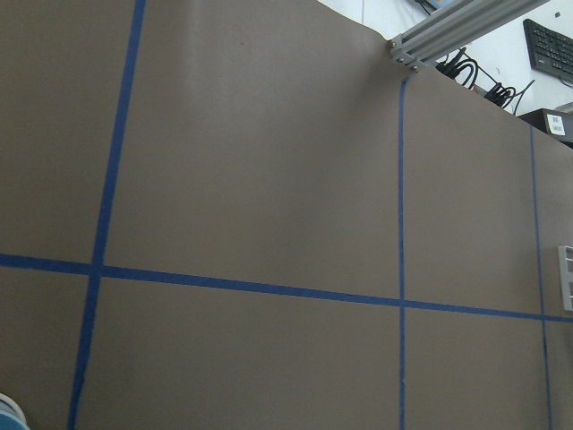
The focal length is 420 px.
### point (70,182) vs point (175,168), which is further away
point (175,168)

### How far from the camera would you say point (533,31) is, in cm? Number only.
117.4

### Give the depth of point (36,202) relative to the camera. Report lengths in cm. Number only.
35.7

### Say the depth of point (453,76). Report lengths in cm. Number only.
86.5

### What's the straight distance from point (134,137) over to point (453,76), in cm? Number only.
70.5

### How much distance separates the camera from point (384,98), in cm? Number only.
63.1

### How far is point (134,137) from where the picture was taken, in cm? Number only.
41.2

